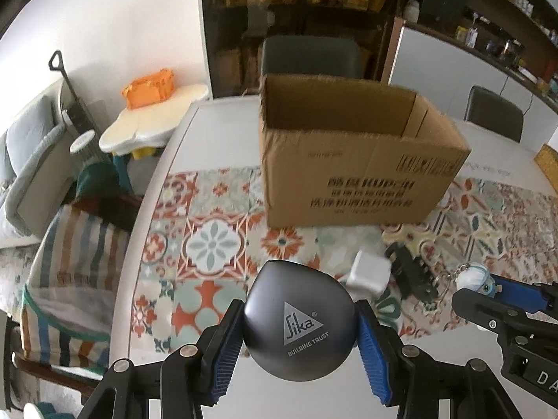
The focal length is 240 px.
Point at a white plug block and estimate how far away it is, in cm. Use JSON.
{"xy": [370, 274], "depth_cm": 25.7}
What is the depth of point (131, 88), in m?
0.89
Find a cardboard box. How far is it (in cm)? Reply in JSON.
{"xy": [351, 151], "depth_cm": 20.7}
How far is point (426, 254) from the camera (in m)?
0.31
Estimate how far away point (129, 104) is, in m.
0.97
